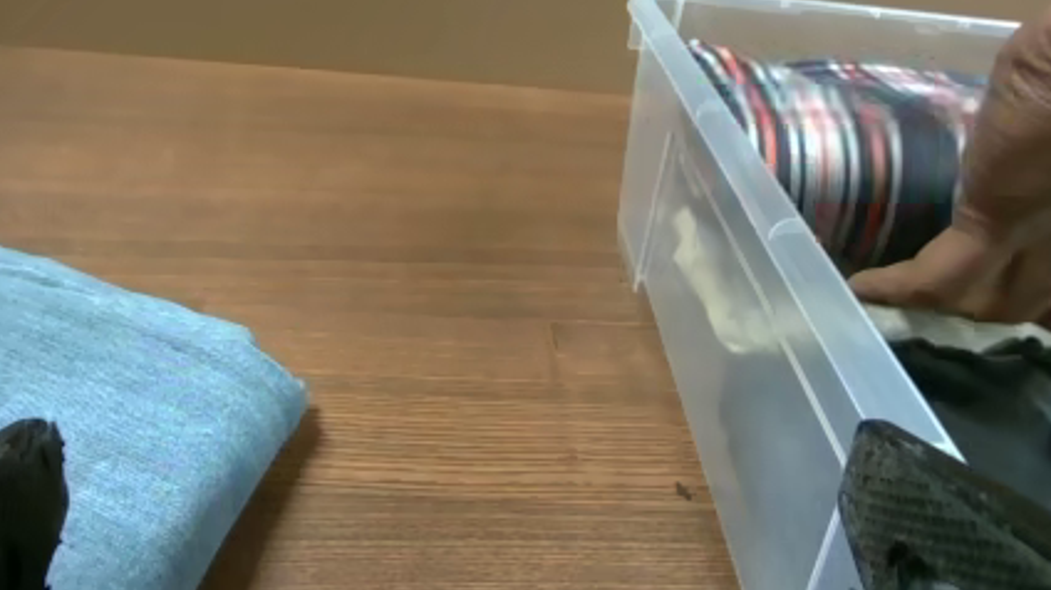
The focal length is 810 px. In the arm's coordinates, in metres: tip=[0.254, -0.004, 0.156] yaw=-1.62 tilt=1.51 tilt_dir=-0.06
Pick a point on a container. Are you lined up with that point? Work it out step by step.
Container: at (737, 343)
Where the gripper would land if it went straight down: below the picture
Error right in the picture ≈ 0.107 m
Error up in the picture ≈ 0.143 m
Picture right, in the arm's axes = (cos(yaw), sin(yaw)) = (cos(-1.62), sin(-1.62)) = (-0.049, -0.999)
Picture up, in the arm's axes = (-sin(yaw), cos(yaw)) = (0.999, -0.049)
Move = error right × picture right + error up × picture up = 0.107 × (-0.049, -0.999) + 0.143 × (0.999, -0.049) = (0.138, -0.114) m
Target = tip + move = (0.254, -0.004) + (0.138, -0.114) = (0.392, -0.118) m
Length of the move = √(0.138² + (-0.114)²) = 0.179 m
Lined up (within 0.02 m)? 0.179 ≥ 0.02, so no
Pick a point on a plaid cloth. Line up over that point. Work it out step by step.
Plaid cloth: at (858, 125)
Where the gripper would land if it went straight down: below the picture
Error right in the picture ≈ 0.165 m
Error up in the picture ≈ 0.220 m
Picture right, in the arm's axes = (cos(yaw), sin(yaw)) = (cos(-1.62), sin(-1.62)) = (-0.049, -0.999)
Picture up, in the arm's axes = (-sin(yaw), cos(yaw)) = (0.999, -0.049)
Move = error right × picture right + error up × picture up = 0.165 × (-0.049, -0.999) + 0.220 × (0.999, -0.049) = (0.212, -0.176) m
Target = tip + move = (0.254, -0.004) + (0.212, -0.176) = (0.466, -0.180) m
Length of the move = √(0.212² + (-0.176)²) = 0.276 m
Already lined up (within 0.02 m)? 0.276 ≥ 0.02, so no
